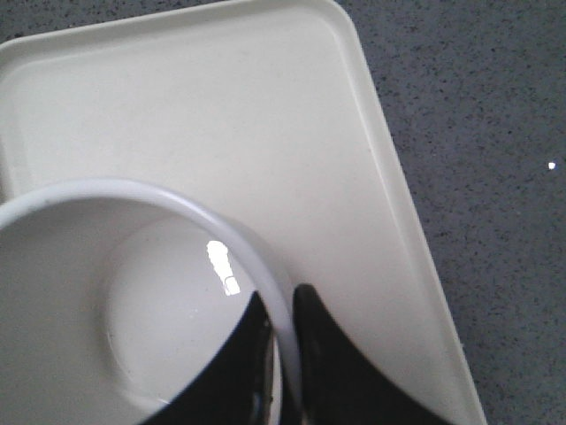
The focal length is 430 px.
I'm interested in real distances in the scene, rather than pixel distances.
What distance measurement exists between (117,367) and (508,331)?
0.716 feet

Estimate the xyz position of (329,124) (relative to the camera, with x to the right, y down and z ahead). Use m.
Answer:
(0.029, -0.047, 0.261)

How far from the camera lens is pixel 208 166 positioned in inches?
9.77

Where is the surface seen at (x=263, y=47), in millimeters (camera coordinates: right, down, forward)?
(-10, -93, 263)

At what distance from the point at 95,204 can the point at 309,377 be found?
0.238 ft

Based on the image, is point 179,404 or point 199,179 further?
point 199,179

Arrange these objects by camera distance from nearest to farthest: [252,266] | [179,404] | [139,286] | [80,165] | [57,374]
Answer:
[179,404] → [252,266] → [57,374] → [139,286] → [80,165]

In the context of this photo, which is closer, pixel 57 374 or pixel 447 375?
pixel 57 374

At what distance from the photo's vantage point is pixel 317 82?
26.5cm

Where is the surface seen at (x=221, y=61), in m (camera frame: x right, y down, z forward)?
(-0.035, -0.083, 0.259)

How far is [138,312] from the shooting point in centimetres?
17.3

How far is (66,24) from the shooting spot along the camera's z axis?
25.2 cm

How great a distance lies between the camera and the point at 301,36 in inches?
10.53

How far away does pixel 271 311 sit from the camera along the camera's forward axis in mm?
98

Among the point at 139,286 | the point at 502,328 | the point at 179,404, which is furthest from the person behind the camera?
the point at 502,328

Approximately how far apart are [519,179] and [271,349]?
9.75 inches

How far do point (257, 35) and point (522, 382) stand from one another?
0.26m

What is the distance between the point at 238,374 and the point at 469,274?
0.22 m

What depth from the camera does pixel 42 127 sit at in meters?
0.24

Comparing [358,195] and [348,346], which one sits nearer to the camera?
[348,346]

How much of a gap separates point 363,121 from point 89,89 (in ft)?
0.52

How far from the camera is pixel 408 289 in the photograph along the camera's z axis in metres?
0.25

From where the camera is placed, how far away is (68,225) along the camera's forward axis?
12.6 centimetres
